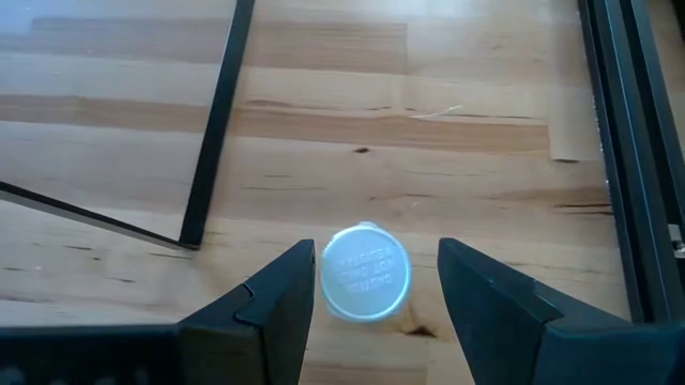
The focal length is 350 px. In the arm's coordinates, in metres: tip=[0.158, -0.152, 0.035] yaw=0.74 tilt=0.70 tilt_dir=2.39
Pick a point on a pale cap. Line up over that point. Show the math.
Pale cap: pixel (365, 272)
Going straight down, the gripper lands at: (382, 252)
Gap right in the image ≈ -0.005 m
Gap up in the image ≈ -0.007 m
Image right, in the arm's axes = (cos(yaw), sin(yaw)) = (cos(0.74), sin(0.74)) = (0.738, 0.674)
Image up, in the arm's axes = (-sin(yaw), cos(yaw)) = (-0.674, 0.738)
Move = gap right × image right + gap up × image up = -0.005 × (0.738, 0.674) + (-0.007) × (-0.674, 0.738) = (0.001, -0.009) m
Target = tip + move = (0.158, -0.152) + (0.001, -0.009) = (0.159, -0.161) m
Distance to move = √(0.001² + (-0.009)²) = 0.009 m
Lined up to begin with (within 0.02 m)? 0.009 < 0.02, so yes
